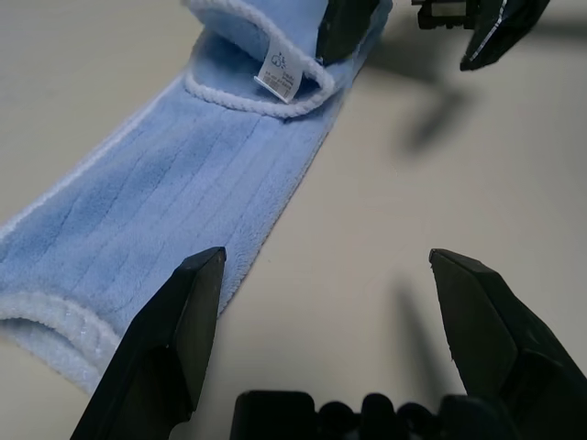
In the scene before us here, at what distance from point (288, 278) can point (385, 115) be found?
0.116 meters

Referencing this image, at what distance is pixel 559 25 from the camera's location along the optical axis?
26.2 centimetres

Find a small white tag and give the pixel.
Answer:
(278, 70)

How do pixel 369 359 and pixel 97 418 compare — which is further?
pixel 369 359

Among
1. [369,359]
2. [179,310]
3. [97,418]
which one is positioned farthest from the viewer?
[369,359]

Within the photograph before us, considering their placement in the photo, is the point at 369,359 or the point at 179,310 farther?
the point at 369,359

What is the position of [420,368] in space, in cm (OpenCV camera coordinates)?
(4.4, 5.0, 12.3)

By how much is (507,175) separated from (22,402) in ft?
0.713

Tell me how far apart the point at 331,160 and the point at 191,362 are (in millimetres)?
123

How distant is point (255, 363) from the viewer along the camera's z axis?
0.124 meters

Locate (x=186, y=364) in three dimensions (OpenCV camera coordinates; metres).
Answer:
(-0.025, 0.034, 0.086)

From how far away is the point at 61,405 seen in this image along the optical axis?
0.114 metres

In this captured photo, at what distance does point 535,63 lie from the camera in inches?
9.24

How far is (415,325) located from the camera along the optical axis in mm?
131

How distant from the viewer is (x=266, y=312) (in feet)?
0.441

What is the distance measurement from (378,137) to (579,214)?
9.9 cm

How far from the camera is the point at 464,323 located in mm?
93

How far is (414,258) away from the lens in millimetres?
149
